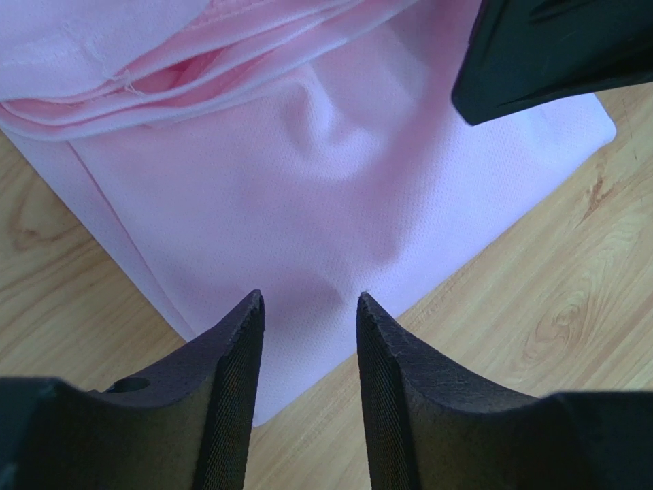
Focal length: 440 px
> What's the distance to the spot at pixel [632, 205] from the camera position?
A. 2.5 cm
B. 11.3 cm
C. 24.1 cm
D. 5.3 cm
C.
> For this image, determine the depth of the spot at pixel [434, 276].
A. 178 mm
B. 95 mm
A.
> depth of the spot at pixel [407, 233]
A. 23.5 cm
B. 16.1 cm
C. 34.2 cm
B.
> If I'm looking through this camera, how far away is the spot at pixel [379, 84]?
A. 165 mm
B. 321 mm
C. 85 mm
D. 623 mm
A.
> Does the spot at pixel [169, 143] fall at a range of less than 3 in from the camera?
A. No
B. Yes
A.
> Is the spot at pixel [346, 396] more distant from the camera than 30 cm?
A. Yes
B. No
B.
